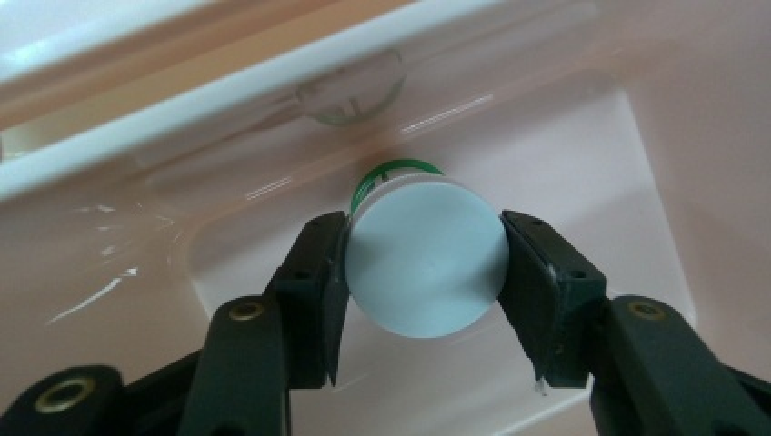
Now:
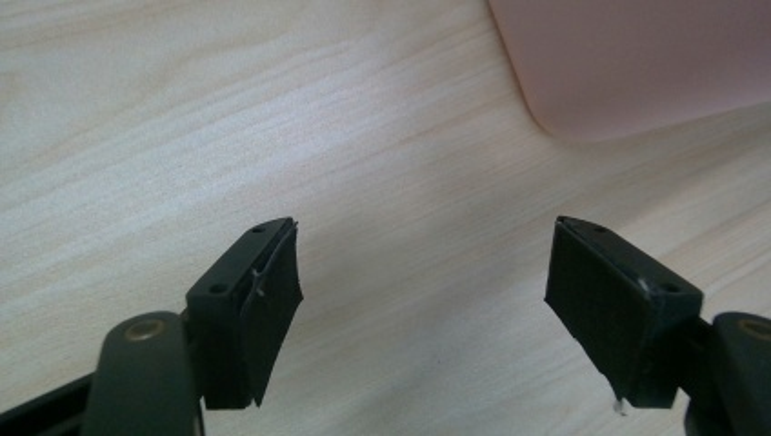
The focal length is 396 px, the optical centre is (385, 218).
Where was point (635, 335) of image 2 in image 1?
on the gripper
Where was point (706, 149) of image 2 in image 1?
out of view
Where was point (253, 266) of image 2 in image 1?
on the gripper
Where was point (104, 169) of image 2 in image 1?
out of view
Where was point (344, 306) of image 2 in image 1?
out of view
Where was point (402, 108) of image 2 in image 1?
out of view
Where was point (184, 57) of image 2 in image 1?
out of view
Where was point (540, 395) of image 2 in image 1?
out of view
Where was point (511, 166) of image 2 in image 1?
out of view
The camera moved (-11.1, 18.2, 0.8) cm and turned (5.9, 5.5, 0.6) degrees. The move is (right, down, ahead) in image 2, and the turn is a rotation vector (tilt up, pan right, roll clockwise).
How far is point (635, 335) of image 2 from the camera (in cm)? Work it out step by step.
Same point in image 1: it moves with the camera, so can't triangulate
Depth by eye ≈ 7.2 cm
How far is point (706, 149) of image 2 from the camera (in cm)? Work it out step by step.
Same point in image 1: out of view, so can't triangulate
Depth by eye ≈ 17.0 cm
